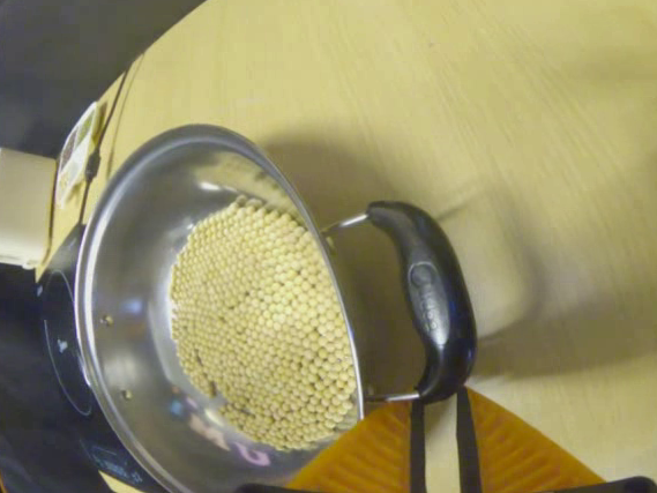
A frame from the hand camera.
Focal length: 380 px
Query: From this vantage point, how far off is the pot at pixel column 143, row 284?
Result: 30.5 centimeters.
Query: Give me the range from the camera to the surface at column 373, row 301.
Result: 20.8 centimeters.
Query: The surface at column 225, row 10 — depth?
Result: 37.0 centimeters.
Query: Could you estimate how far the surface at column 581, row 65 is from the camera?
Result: 15.4 centimeters.
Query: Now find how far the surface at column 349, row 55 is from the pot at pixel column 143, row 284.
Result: 27.2 centimeters.
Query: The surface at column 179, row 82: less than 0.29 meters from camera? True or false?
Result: False.
